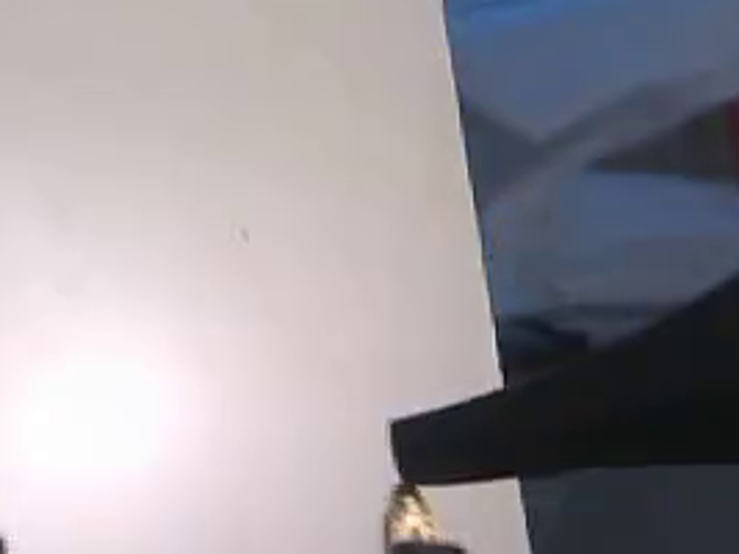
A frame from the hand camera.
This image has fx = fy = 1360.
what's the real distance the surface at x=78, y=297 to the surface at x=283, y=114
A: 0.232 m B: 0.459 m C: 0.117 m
A: 0.232 m

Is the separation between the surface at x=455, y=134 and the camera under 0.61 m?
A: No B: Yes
A: No

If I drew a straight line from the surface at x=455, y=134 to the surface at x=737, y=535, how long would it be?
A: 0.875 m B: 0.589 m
B: 0.589 m

